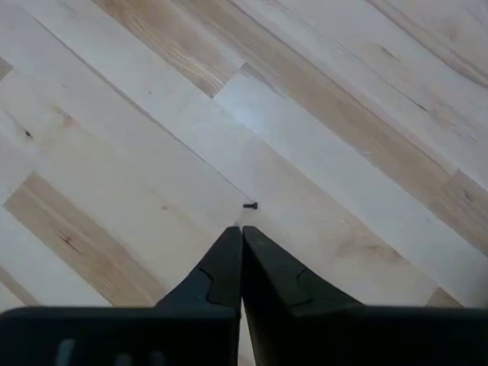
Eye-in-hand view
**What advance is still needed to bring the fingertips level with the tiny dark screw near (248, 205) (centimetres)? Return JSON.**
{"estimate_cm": 14.4}

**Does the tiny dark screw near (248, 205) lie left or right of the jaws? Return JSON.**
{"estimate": "right"}

